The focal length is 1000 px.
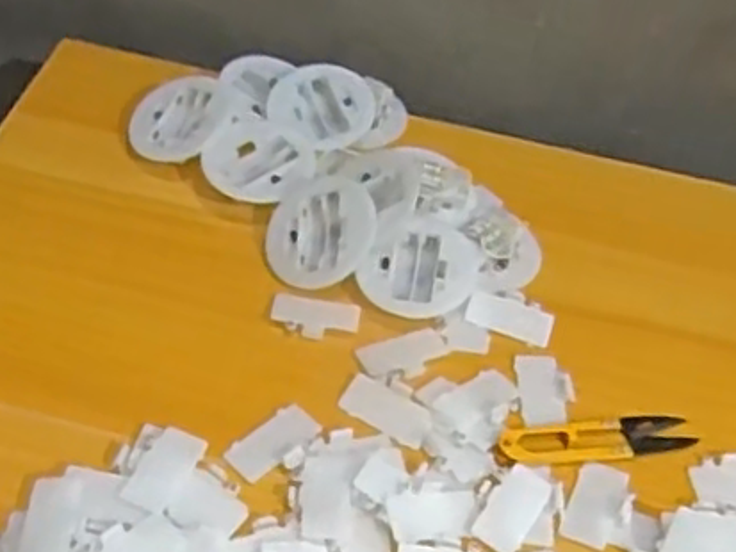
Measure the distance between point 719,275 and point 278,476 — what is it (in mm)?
332

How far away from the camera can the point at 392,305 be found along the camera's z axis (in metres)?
0.554

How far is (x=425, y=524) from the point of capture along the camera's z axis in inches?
18.31

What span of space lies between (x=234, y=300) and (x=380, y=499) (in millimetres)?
149

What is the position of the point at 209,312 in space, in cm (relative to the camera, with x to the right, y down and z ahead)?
(-8.7, 2.0, 54.8)

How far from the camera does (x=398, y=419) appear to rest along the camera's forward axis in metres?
0.509

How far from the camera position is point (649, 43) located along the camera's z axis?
2.205 feet

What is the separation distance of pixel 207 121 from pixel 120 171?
63 millimetres

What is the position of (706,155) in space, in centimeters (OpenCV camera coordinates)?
(23.8, -8.4, 72.7)

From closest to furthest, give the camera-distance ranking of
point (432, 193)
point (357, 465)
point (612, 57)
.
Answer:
point (357, 465) → point (432, 193) → point (612, 57)

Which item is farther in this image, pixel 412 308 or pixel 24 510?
pixel 412 308

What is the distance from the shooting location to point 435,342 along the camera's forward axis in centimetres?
54.7

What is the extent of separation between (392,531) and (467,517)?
0.038 metres

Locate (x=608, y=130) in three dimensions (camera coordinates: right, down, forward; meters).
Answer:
(0.169, -0.102, 0.723)

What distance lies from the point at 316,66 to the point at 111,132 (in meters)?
0.139

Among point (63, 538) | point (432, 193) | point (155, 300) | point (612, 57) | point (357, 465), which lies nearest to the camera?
point (63, 538)

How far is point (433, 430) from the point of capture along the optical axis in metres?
0.506

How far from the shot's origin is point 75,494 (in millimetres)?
450

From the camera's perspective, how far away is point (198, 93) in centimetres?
64.0

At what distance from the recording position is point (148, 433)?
0.481 meters

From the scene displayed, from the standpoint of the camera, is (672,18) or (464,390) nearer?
(464,390)

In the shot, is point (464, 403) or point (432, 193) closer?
point (464, 403)

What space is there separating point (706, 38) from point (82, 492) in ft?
1.571
